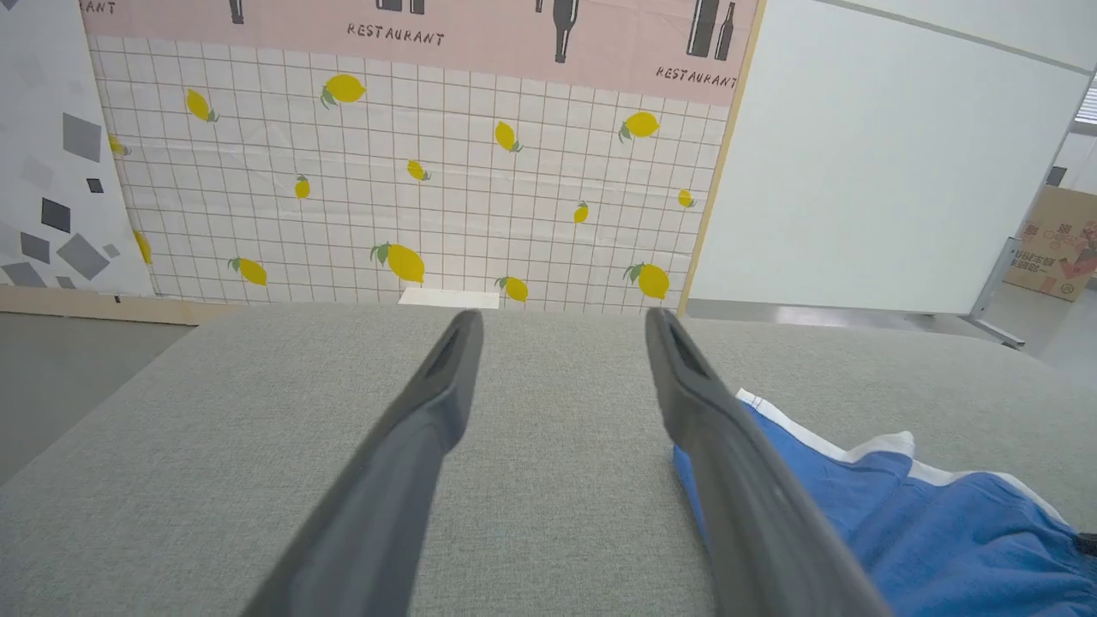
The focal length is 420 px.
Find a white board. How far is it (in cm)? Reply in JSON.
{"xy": [901, 127], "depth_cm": 109.2}
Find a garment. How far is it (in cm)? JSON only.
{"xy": [957, 538], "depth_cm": 23.0}
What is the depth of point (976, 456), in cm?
31.9
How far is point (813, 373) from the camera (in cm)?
41.2
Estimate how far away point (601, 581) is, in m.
0.211
